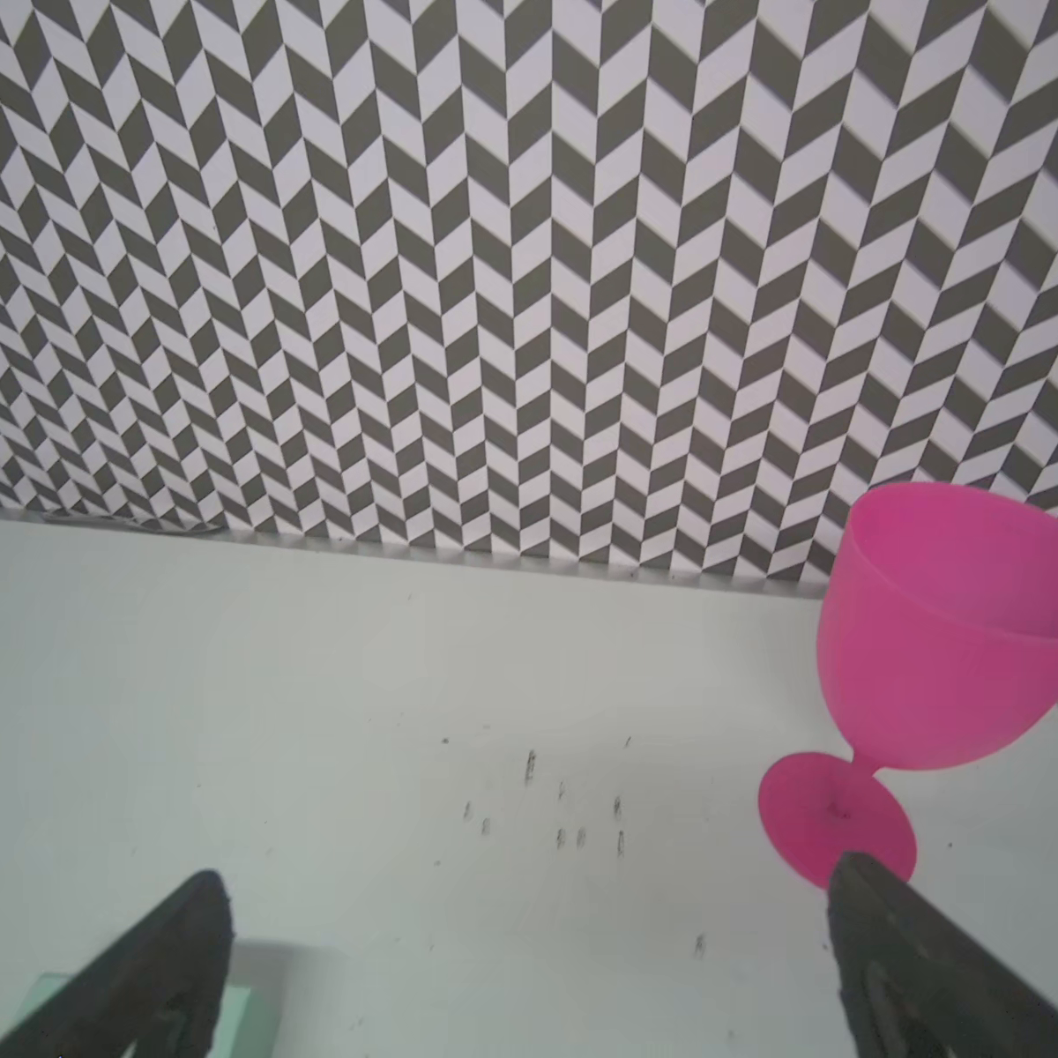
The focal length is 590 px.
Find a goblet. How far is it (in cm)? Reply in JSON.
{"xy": [957, 641], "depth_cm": 18.8}
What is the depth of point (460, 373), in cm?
41.0
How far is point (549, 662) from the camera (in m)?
0.402
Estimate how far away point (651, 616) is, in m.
0.428
